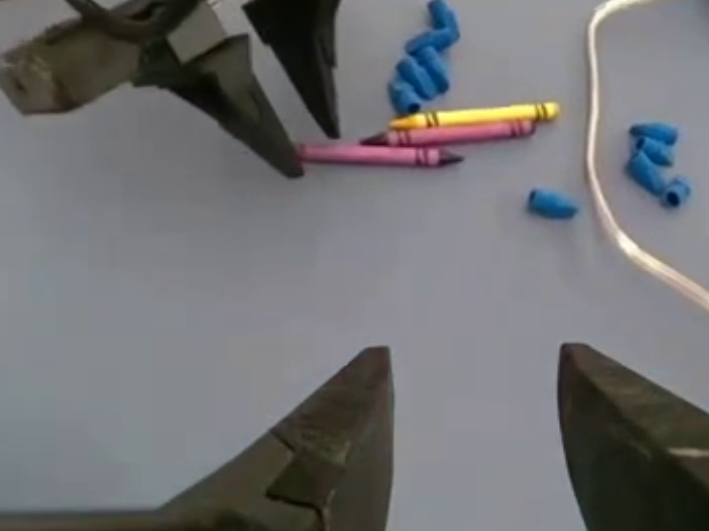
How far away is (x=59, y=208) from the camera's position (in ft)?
1.003

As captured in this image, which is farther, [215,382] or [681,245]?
[681,245]

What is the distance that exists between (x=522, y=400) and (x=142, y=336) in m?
0.168

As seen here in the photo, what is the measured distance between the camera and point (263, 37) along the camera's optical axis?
0.303 m

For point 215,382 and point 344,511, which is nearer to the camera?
point 344,511

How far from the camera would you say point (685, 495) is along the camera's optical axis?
0.063 metres

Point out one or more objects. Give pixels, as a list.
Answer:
- white cable (669, 271)

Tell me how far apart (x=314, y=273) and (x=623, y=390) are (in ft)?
0.746

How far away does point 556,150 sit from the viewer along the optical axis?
34.2 cm

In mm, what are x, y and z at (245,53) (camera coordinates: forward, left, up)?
(259, 42, 82)

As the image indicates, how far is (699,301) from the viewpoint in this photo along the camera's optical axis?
0.315m

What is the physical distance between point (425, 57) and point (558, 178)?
9.5 cm

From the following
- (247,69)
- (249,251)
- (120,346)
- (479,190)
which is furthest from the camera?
(479,190)

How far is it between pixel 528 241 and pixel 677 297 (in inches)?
3.18

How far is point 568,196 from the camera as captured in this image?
1.087 ft

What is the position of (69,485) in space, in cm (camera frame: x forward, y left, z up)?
(26.2, 11.0, -8.6)

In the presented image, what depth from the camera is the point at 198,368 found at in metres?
0.283

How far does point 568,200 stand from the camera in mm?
321
